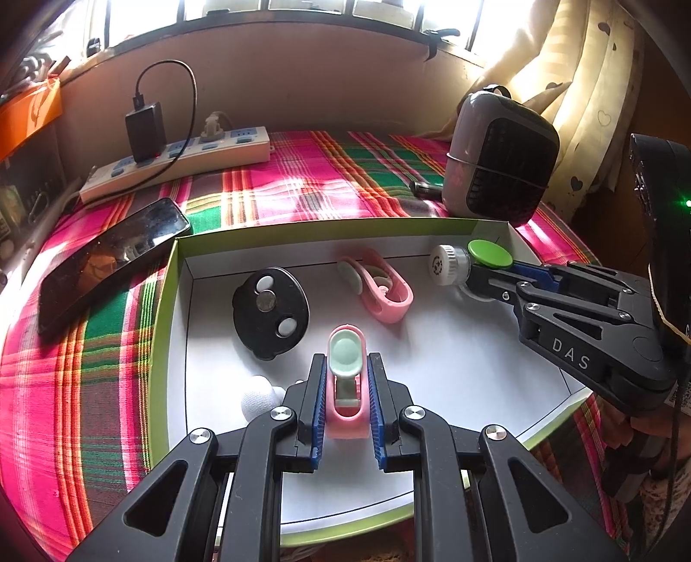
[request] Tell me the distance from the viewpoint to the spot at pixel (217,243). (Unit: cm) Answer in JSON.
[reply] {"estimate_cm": 13.6}
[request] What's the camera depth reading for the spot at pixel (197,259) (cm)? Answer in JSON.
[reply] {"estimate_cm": 13.9}
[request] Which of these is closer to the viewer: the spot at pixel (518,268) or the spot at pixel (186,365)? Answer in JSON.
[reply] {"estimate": "spot at pixel (186,365)"}
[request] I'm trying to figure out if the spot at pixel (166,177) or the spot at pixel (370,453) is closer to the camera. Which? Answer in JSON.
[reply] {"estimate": "spot at pixel (370,453)"}
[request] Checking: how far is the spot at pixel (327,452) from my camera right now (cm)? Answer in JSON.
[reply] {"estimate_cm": 10.3}
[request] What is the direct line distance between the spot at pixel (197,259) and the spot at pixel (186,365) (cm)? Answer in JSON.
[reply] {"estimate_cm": 6.2}
